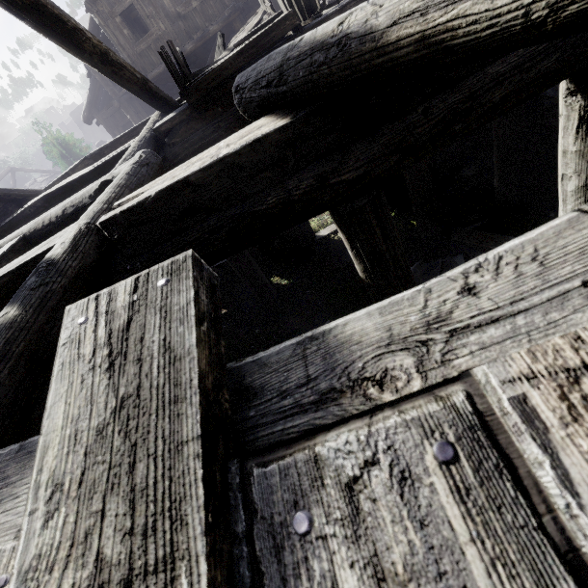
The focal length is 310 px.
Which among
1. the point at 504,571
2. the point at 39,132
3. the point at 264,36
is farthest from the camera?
the point at 39,132

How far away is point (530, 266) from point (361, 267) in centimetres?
271

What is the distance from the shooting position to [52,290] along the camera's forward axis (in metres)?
2.25

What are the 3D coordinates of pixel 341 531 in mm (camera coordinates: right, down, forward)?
(82, 406, 517)

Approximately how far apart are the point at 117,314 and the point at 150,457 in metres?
0.43

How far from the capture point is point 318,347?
0.84m

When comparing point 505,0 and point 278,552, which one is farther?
point 505,0

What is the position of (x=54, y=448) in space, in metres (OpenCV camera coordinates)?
(-0.57, 0.37, 0.74)

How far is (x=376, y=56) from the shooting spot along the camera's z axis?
1.74 metres

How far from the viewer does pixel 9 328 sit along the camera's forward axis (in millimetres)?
1910

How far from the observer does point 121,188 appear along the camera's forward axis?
11.8ft

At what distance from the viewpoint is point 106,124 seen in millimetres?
18495

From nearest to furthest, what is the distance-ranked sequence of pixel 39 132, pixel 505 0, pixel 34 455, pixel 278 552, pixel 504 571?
pixel 504 571 < pixel 278 552 < pixel 34 455 < pixel 505 0 < pixel 39 132

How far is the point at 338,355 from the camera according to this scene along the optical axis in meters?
0.79

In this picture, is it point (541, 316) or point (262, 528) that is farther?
point (541, 316)

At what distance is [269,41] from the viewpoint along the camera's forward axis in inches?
203

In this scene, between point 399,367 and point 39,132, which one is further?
point 39,132

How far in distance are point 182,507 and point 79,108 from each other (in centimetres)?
6115

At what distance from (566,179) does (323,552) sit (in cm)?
435

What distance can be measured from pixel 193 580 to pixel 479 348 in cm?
67

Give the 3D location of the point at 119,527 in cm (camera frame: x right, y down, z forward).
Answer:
(-33, 45, 59)

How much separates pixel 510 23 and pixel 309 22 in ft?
18.7

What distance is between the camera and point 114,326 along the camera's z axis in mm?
860
